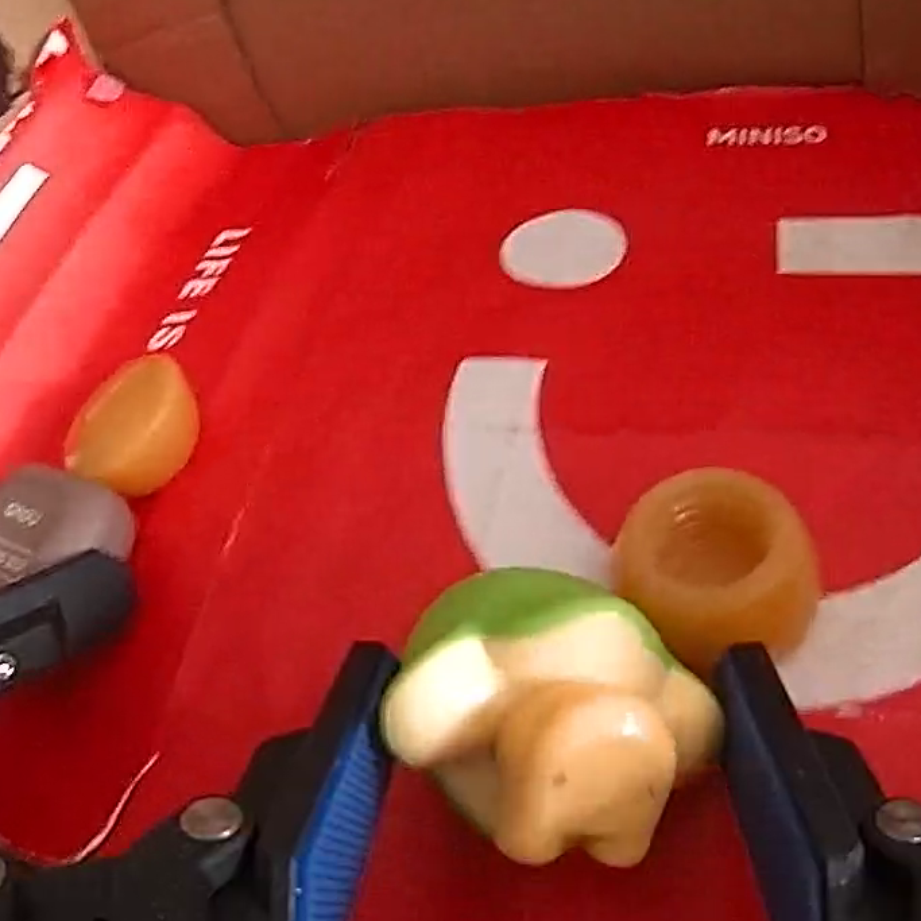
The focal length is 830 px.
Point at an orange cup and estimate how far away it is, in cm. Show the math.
Position in the image: (723, 558)
Endpoints: (650, 490), (796, 646)
Apparent size = sqrt((796 - 650)**2 + (646 - 490)**2) = 214 px
True size ~ 3.6 cm
Depth = focal length * true size / apparent size = 830 * 3.6 / 214 = 14.0 cm
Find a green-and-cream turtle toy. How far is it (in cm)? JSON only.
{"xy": [554, 720], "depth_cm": 9.1}
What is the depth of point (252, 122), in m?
0.286
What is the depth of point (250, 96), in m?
0.276
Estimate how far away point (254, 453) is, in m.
0.187
